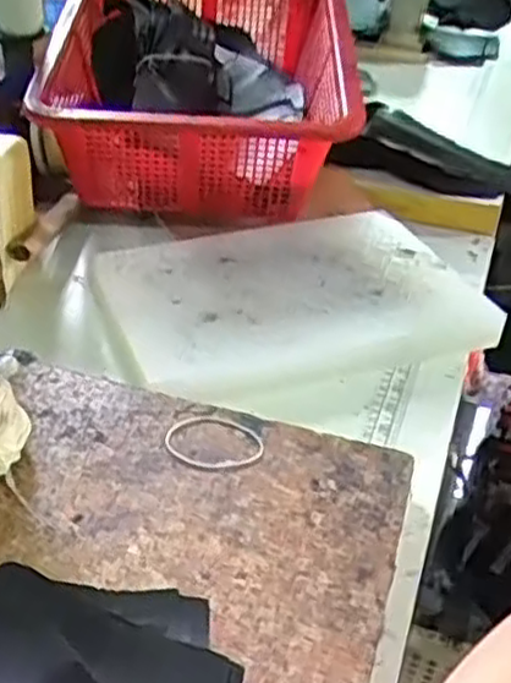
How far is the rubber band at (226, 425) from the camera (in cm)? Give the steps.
Edge pixels: (163, 444), (264, 444)
True span: about 6.7 cm
Span in the image = 264 - 163 = 101 px
Focal length: about 830 px
Distance from the camera = focal length * true span / span in the image = 830 * 6.7 / 101 = 55.1 cm
